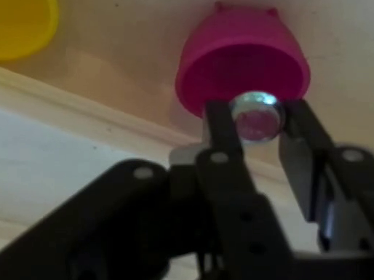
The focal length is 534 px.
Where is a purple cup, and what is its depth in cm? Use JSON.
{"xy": [242, 57], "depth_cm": 25.9}
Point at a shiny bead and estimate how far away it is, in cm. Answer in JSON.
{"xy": [258, 118], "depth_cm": 17.1}
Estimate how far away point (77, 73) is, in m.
0.274
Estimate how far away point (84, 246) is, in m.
0.097
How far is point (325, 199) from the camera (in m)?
0.130
